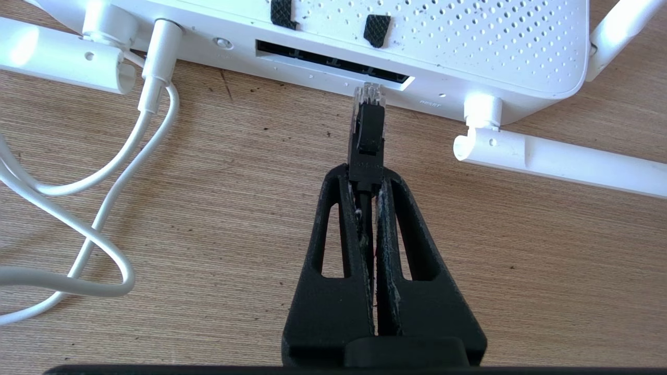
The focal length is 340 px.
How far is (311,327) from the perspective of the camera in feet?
0.235

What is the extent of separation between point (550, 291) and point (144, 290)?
195 millimetres

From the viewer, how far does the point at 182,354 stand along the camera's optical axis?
13.8cm

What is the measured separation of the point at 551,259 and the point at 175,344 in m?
0.186

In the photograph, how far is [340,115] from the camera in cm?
16.5

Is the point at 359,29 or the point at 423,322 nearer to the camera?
the point at 423,322

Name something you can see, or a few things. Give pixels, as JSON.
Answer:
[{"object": "white adapter cord", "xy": [99, 208]}]

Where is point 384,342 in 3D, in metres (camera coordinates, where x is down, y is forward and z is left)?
(0.029, 0.063, -0.009)

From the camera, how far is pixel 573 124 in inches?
7.35

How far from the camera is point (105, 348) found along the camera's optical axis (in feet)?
0.436

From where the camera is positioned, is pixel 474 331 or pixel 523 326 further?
pixel 523 326

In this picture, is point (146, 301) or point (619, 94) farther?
point (619, 94)

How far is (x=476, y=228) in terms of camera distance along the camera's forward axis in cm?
17.3

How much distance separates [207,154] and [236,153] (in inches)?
0.52

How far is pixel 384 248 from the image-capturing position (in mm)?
94

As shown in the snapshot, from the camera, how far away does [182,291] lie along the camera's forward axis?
0.472 feet

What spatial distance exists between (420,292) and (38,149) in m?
0.159

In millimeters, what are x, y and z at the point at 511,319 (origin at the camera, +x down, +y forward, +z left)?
(65, 169, -89)
